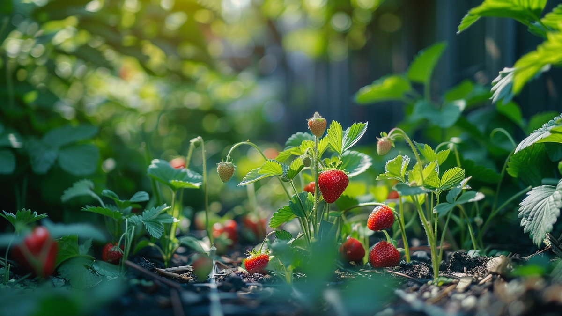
What is the direct line distance between the green stem at pixel (315, 187) and the ripe red strawberry at pixel (37, 252), in inches?
8.7
Can you measure the point at (388, 260) to the white-tinged leaf at pixel (263, 172), in inches?
5.8
Find the distance between the white-tinged leaf at pixel (263, 172) and the camera. [inches]
15.7
Estimate how far from the lens the ripe red strawberry at pixel (37, 252) is. [inches]
12.5
Which of the point at (164, 173) and the point at (512, 271) is at the front, depth-wise?
point at (512, 271)
Calculate the distance from the point at (512, 271) to the point at (18, 178). [inches]
22.9
